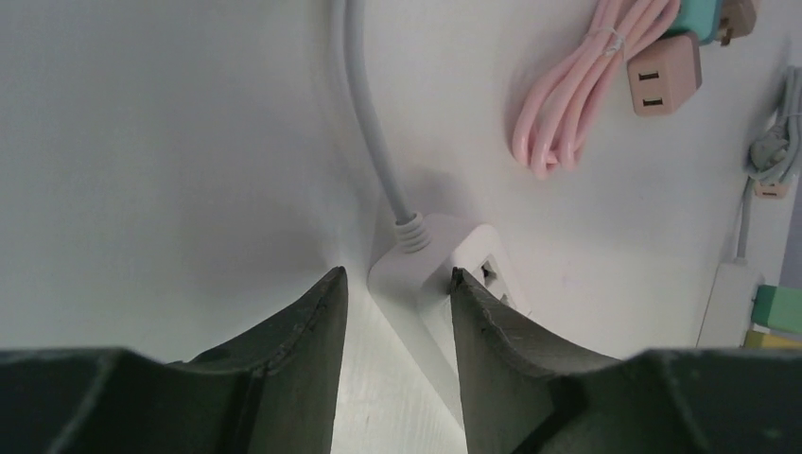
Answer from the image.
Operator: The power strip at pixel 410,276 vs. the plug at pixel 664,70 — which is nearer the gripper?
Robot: the power strip
